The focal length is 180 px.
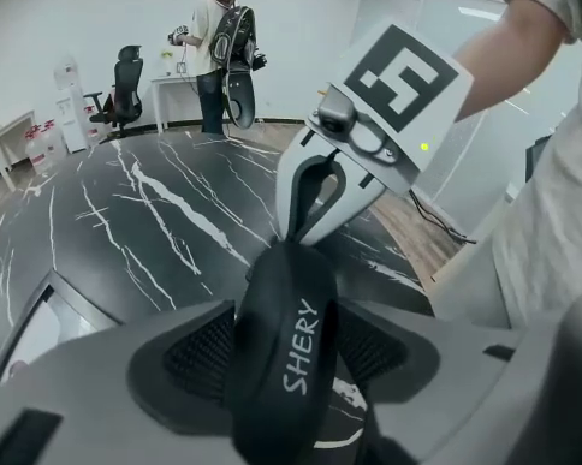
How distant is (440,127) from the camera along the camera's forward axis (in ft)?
0.252

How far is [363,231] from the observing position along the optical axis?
240 mm

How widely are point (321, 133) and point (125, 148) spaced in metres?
0.438

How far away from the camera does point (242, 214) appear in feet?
0.723

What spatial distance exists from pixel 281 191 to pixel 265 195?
0.096 meters

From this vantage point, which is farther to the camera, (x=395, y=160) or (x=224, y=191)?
(x=224, y=191)

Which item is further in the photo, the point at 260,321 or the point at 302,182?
the point at 302,182

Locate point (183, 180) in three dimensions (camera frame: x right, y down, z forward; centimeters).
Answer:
(-16.7, -7.8, 24.5)

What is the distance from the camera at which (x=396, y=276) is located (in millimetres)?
197

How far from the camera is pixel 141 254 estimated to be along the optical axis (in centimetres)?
15.5

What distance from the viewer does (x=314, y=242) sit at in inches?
6.51

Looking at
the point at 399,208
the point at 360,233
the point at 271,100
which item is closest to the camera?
the point at 360,233

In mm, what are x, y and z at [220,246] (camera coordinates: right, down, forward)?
(-74, 16, 183)

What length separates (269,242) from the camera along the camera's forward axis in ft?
0.657

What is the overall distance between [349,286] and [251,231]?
12.2 cm

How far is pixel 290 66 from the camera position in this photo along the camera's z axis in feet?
6.712

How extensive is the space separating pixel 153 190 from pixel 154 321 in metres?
0.243

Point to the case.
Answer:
(285, 371)
